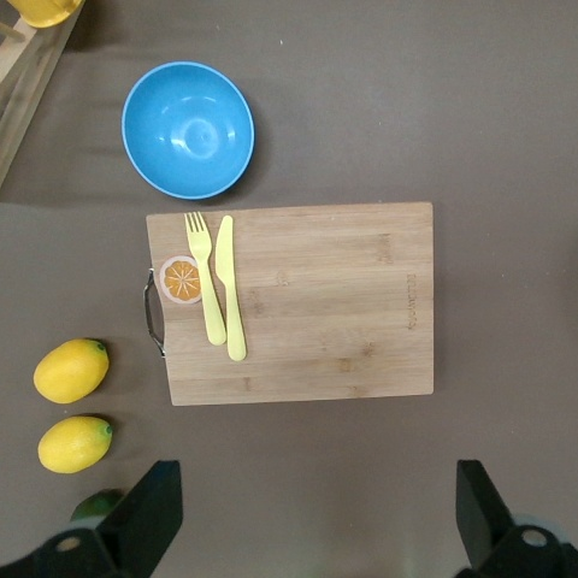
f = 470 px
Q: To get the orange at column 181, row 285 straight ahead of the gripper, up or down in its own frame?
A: To aim directly at the orange at column 181, row 285, the end effector must shift, in its own frame, up.
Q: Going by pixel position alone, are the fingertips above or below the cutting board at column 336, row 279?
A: In the image, the fingertips are below the cutting board at column 336, row 279.
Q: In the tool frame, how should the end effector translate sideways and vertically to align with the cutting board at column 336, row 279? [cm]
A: It's 0.6 cm left and 4.5 cm up in the gripper's frame.
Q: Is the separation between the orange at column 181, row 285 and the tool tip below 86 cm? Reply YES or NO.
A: YES
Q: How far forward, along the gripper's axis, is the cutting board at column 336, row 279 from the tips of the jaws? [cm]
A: The cutting board at column 336, row 279 is 39.1 cm ahead.
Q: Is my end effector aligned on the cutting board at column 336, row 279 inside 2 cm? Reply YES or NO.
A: NO
